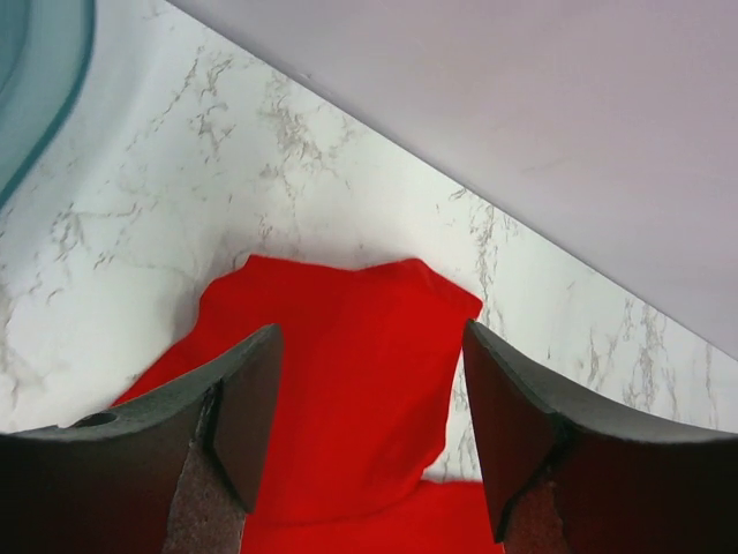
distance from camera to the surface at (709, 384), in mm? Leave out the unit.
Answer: 563
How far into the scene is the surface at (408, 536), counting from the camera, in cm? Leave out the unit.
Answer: 28.6
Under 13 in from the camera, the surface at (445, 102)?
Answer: yes
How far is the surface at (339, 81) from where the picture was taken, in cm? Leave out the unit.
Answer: 24.7
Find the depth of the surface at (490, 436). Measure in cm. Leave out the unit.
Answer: 11.4
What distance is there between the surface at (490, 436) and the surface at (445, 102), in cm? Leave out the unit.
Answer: 18.4
